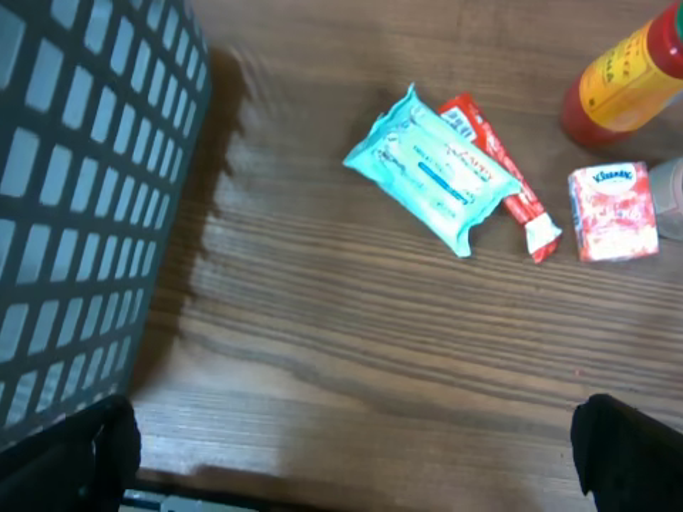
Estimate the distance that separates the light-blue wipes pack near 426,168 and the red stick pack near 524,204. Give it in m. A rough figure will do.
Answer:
0.09
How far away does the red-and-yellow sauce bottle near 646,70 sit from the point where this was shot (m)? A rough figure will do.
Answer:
0.27
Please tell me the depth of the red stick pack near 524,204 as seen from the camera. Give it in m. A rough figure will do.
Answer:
0.37
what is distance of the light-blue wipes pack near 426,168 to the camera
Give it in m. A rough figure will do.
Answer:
0.36
